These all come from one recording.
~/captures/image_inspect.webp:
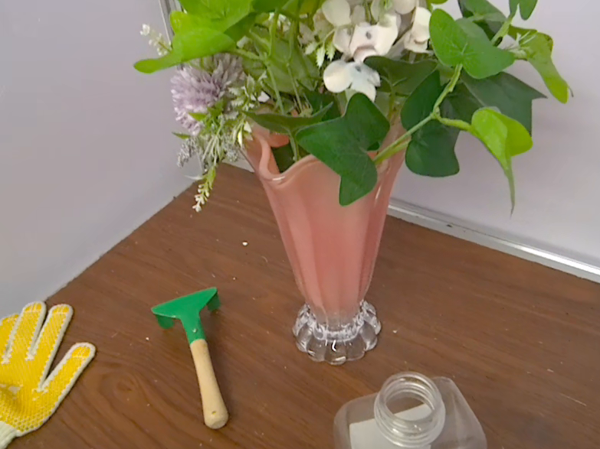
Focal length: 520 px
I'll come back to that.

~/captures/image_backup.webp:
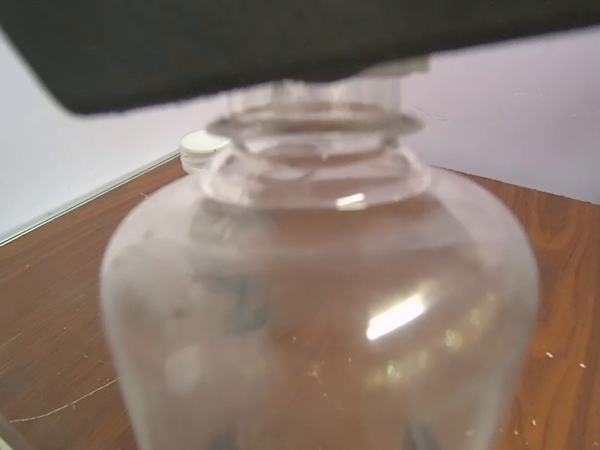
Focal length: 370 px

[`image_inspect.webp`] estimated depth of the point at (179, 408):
48.6 centimetres.
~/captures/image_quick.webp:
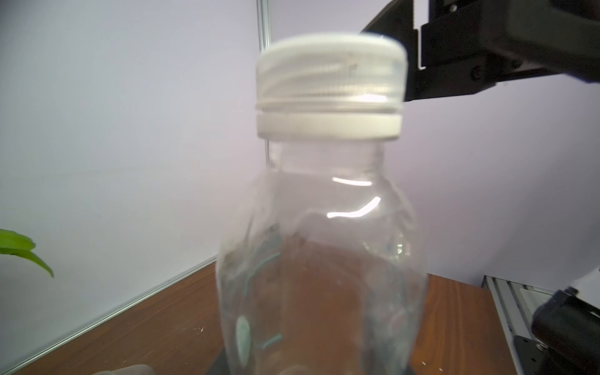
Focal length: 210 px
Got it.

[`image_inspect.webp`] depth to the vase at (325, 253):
46.0 centimetres.
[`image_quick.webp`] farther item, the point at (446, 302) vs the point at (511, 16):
The point at (446, 302).
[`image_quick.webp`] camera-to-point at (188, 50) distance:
51.3 centimetres.
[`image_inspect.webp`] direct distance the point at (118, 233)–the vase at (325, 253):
41.4 centimetres.
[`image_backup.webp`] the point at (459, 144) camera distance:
57.6 centimetres.
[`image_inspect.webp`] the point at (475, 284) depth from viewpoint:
59.3 centimetres.
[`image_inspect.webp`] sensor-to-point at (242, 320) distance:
57.0 centimetres.
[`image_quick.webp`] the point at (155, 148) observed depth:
49.5 centimetres.
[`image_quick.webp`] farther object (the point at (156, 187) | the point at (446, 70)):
The point at (156, 187).
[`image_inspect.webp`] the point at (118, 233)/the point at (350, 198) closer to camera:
The point at (350, 198).
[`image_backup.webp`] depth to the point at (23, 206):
49.3 centimetres.
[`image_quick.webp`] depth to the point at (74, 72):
37.7 centimetres.
